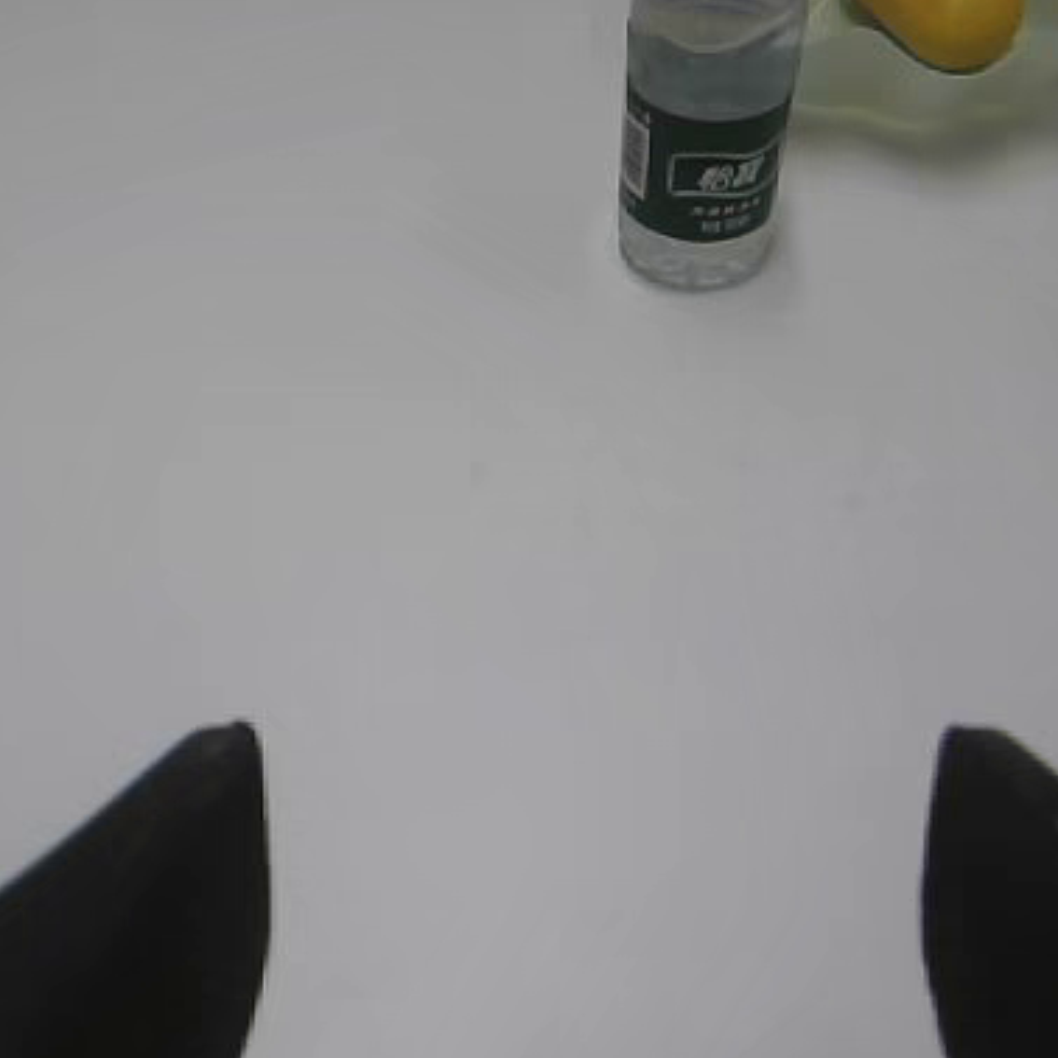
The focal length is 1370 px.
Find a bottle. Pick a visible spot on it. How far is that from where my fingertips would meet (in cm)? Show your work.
Where the fingertips would meet: pixel (585, 819), depth ≈ 12.0 cm
Bottle: pixel (717, 4), depth ≈ 44.0 cm
Ahead = object depth - fingertip depth = 44.0 - 12.0 = 32.0 cm
Right of the fingertips ≈ 4.8 cm
Down from the fingertips ≈ -17.6 cm
Distance = sqrt(ahead^2 + right^2 + down^2) = sqrt(32.0^2 + 4.8^2 + (-17.6)^2) = 36.8 cm
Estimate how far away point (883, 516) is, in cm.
44.3
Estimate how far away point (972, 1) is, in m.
0.571
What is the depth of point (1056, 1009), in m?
0.091
